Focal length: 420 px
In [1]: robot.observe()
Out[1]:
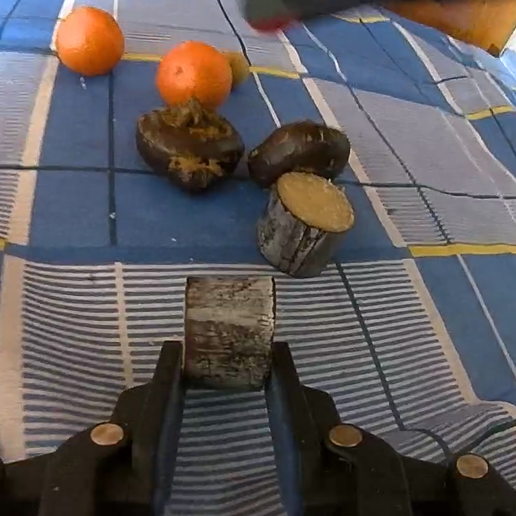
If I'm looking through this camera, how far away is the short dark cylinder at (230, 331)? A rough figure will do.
0.10m.
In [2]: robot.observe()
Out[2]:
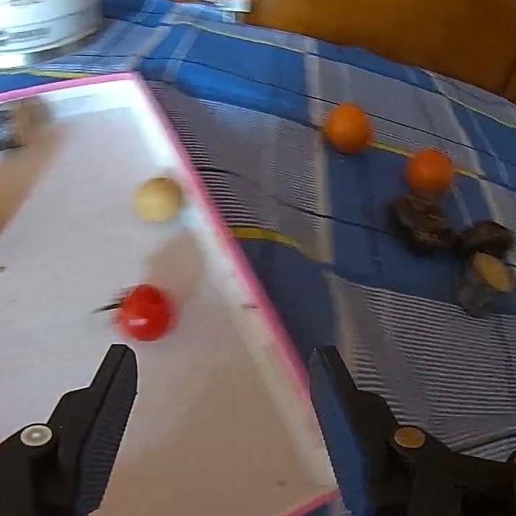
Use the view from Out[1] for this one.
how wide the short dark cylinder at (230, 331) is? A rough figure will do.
0.02m.
